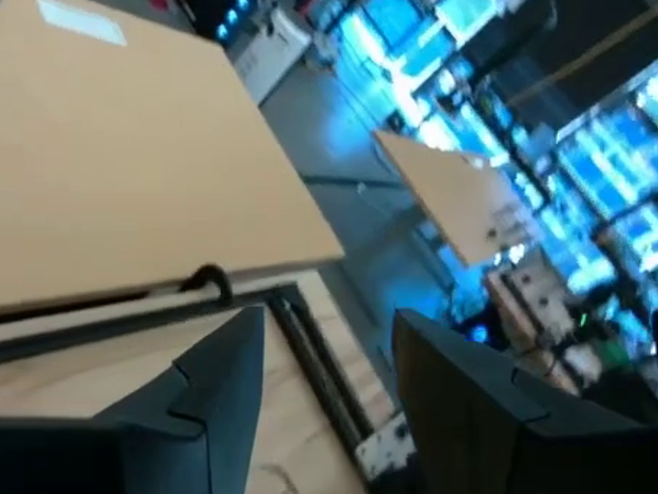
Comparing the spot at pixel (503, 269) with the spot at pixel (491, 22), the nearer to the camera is the spot at pixel (503, 269).
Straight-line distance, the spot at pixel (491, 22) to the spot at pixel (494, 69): 0.42 m.
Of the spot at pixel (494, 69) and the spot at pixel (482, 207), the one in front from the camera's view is the spot at pixel (482, 207).
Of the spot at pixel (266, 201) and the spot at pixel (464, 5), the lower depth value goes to the spot at pixel (266, 201).
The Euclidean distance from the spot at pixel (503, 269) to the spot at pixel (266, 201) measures 1.48 m.
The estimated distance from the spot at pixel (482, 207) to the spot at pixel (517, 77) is 1.79 m.
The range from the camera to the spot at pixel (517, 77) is 3.79 m.
